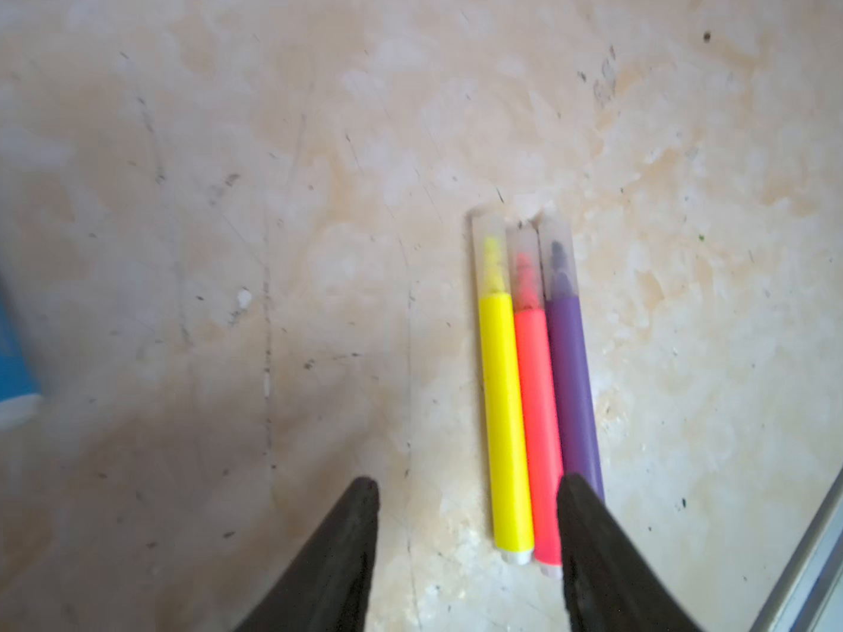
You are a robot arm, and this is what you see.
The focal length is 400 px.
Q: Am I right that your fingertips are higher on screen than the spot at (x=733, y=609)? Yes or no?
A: Yes.
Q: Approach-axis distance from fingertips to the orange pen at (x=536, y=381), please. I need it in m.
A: 0.070
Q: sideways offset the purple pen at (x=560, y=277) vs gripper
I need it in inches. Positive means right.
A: 1.7
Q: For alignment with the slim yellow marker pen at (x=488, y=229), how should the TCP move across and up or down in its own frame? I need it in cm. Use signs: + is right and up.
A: [1.1, 2.0]
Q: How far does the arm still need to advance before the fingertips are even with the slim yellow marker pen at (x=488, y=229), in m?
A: 0.113
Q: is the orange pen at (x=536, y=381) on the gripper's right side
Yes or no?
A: Yes.
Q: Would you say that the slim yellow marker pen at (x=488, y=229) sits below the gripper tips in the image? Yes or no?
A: No.
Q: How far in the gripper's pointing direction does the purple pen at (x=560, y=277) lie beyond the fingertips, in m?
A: 0.102
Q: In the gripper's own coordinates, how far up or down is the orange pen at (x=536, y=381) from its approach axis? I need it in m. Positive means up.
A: -0.027
